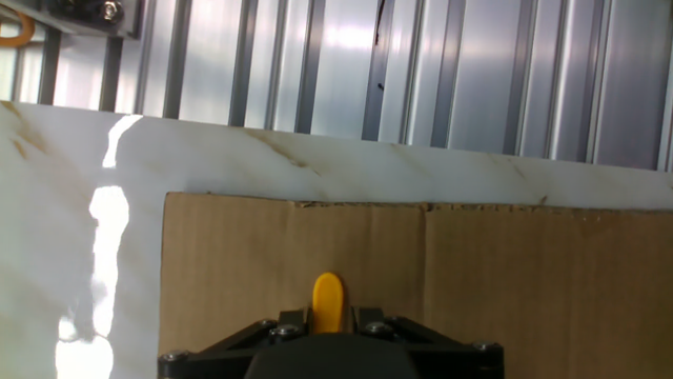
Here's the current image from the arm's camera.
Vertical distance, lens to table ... 27.4 cm
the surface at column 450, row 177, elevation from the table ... 0.0 cm
